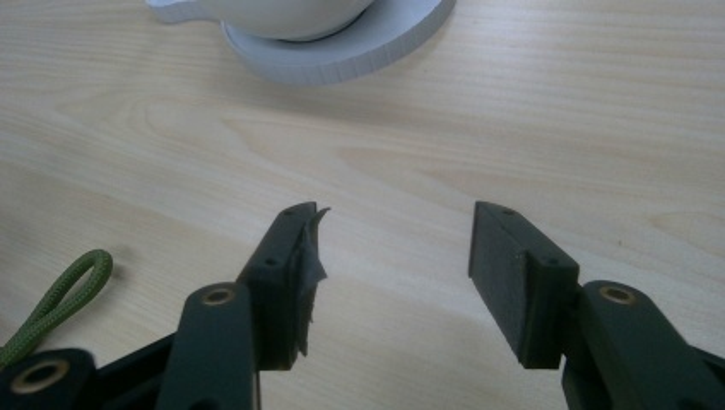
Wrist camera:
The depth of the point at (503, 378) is 5 inches.
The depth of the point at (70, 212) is 9 inches.
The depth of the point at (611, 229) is 6 inches.
